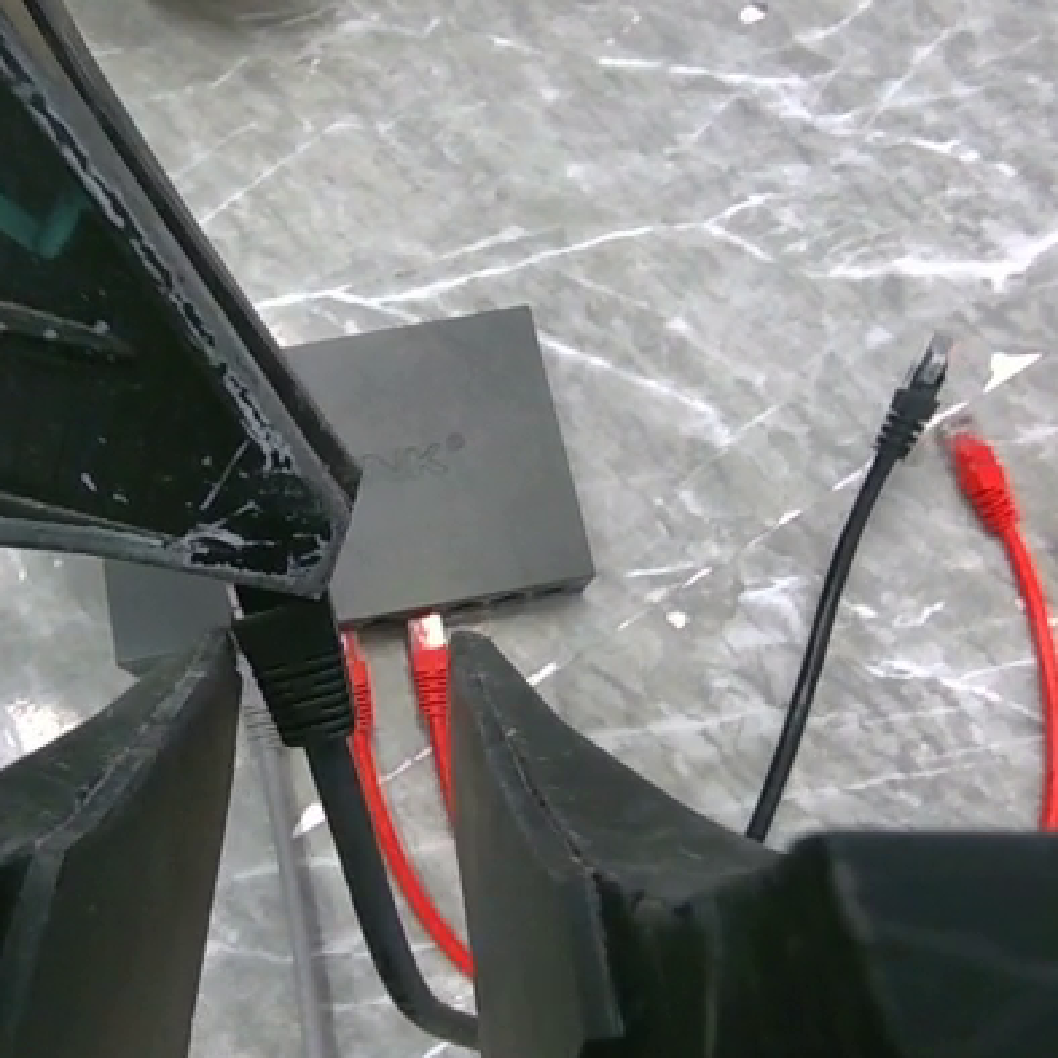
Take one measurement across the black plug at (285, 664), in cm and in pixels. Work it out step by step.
Real size ≈ 1.2 cm
Endpoints: (254, 672), (343, 652)
Size in the image = sqrt((343 - 254)^2 + (672 - 652)^2) = 91 px
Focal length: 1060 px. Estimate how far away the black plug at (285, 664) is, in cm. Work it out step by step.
Distance from the camera = focal length * real size / size in the image = 1060 * 1.2 / 91 = 14.0 cm
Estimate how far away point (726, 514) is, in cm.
37.6
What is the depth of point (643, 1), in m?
0.435
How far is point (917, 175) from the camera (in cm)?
41.2
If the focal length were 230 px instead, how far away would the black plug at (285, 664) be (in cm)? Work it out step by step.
Distance from the camera = focal length * real size / size in the image = 230 * 1.2 / 91 = 3.0 cm
